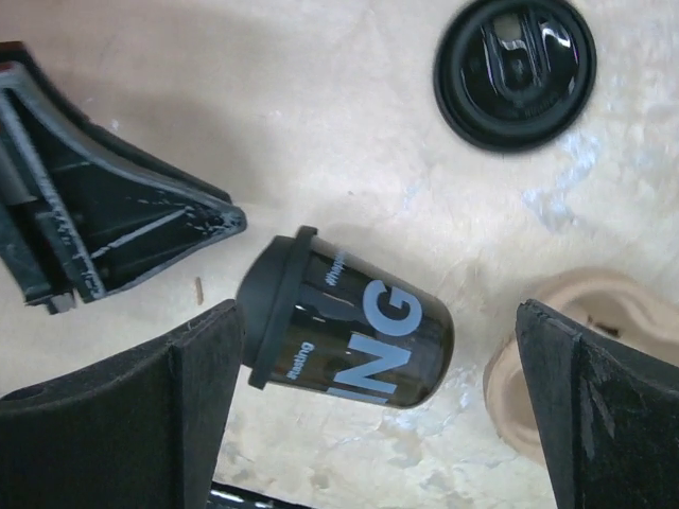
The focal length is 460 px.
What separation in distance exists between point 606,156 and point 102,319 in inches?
13.36

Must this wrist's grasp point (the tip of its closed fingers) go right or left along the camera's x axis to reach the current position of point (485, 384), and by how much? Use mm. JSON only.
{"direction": "right", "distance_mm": 64}

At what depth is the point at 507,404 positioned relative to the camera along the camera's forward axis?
230 mm

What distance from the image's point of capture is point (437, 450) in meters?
0.304

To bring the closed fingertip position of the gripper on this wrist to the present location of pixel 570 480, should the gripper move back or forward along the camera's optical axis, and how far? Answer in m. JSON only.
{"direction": "back", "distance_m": 0.047}

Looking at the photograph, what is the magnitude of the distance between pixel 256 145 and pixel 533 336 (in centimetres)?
21.1

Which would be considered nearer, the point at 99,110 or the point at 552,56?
the point at 552,56

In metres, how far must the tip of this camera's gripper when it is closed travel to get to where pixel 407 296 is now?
0.086

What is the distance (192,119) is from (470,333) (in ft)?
0.713

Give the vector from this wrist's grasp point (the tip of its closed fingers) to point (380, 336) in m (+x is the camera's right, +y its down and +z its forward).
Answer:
(0.006, 0.021, 0.069)

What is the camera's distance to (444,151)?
0.269m

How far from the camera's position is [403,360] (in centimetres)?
22.5

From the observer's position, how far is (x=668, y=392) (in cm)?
6.9

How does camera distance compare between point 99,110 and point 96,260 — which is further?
point 99,110

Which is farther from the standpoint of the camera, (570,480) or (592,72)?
(592,72)

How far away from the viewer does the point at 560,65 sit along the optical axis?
0.760 ft

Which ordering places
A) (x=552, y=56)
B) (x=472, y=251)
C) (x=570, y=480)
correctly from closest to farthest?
(x=570, y=480) → (x=552, y=56) → (x=472, y=251)

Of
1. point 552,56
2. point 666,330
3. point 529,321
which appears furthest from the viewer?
point 552,56

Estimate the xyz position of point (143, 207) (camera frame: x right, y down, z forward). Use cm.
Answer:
(-9.2, -2.2, 22.8)

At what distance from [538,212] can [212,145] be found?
7.95 inches

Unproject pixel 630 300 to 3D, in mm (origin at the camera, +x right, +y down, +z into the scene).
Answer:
(142, 22, 210)

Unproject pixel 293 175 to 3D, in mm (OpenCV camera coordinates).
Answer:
(-27, -48, 287)

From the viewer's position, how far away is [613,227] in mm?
259

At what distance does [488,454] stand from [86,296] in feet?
0.839

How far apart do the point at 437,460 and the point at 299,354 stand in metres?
0.162

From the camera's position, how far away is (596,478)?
0.089 m

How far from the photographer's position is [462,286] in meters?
0.281
